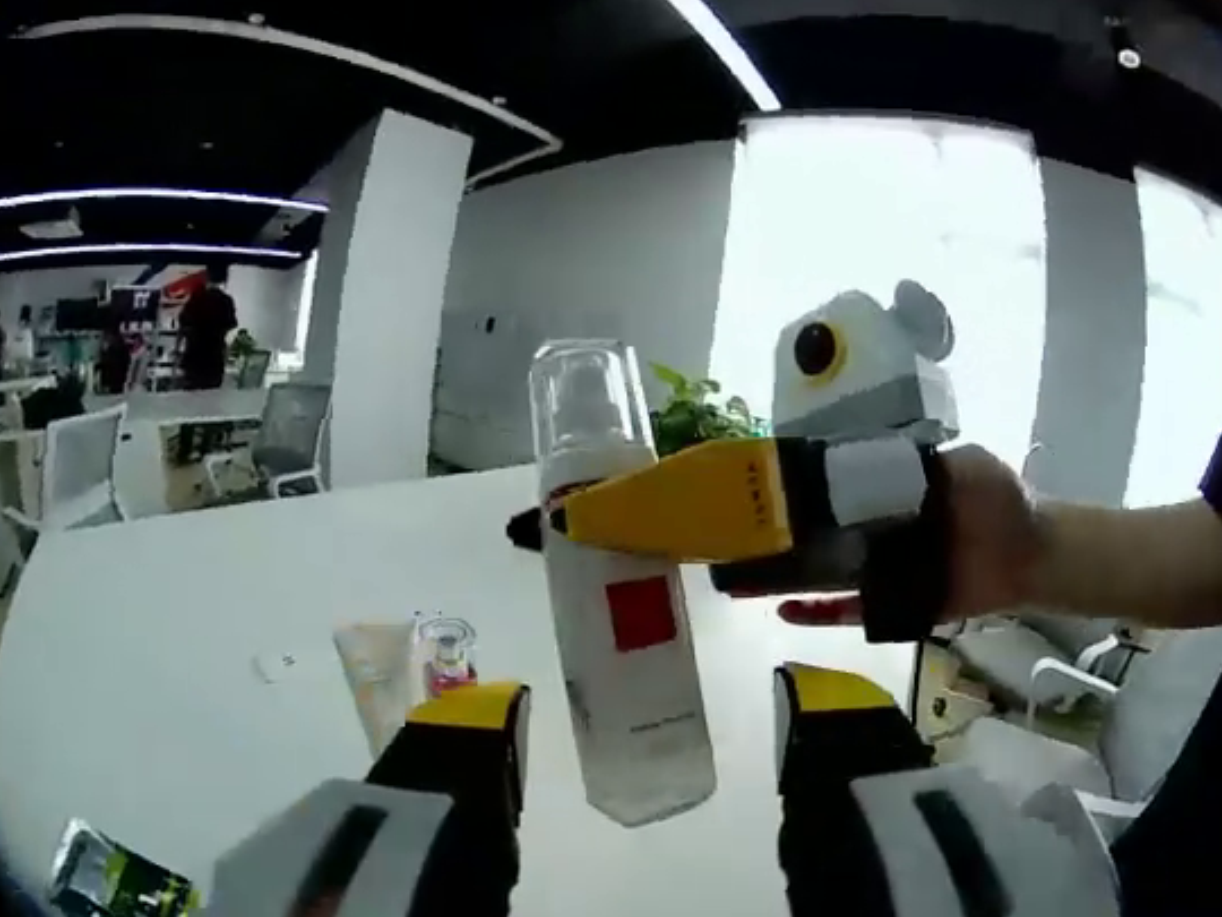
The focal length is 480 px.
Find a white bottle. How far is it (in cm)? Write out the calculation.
Position in the image: (618, 607)
Edge pixels: (550, 592), (674, 568)
Span in the image = √((674 − 550)² + (592 − 568)²) = 126 px
Physical span ≈ 2.7 cm
Distance from the camera = focal length × physical span / span in the image = 480 × 2.7 / 126 = 10.3 cm
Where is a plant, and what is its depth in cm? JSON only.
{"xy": [691, 420], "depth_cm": 102.6}
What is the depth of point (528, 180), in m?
3.205
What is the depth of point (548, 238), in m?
3.112
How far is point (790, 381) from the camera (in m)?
0.194
